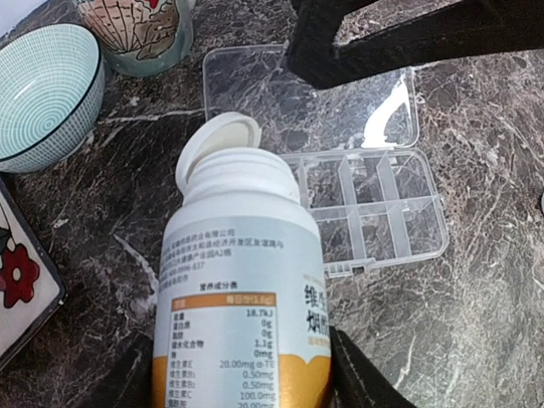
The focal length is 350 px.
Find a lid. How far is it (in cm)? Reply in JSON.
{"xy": [227, 131], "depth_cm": 12.0}
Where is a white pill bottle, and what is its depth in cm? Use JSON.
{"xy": [243, 330], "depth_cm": 6.8}
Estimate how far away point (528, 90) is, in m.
0.22
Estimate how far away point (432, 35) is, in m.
0.07
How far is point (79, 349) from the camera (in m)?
0.16
